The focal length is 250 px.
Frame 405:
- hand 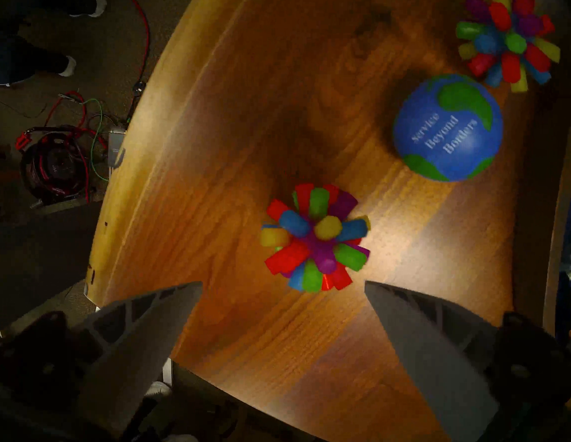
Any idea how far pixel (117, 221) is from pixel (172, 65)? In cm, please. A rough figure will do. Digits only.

16

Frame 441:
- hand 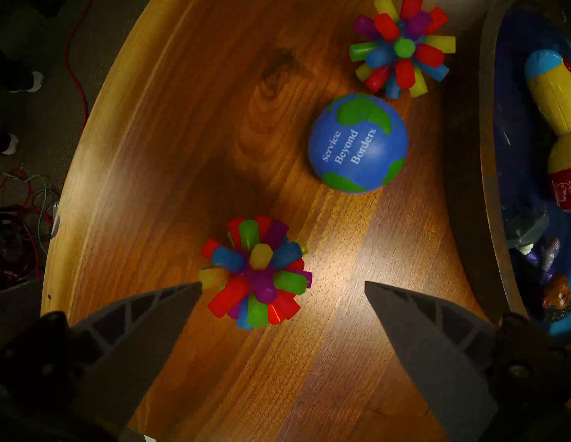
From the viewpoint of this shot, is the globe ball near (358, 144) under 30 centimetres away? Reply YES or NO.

YES

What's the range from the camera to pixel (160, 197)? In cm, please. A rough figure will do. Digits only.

19

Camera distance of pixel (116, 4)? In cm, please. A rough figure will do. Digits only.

85

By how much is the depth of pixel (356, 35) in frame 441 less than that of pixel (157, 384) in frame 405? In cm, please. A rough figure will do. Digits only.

115

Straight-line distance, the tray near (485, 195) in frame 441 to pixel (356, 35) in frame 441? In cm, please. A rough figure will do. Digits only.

17

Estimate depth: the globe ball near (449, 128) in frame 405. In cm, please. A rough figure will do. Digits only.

11

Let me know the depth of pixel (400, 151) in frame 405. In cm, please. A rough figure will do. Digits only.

15

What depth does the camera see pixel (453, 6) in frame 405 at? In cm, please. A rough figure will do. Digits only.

14

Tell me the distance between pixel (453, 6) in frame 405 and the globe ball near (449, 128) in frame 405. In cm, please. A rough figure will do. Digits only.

13

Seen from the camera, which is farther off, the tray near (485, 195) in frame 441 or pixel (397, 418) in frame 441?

pixel (397, 418) in frame 441

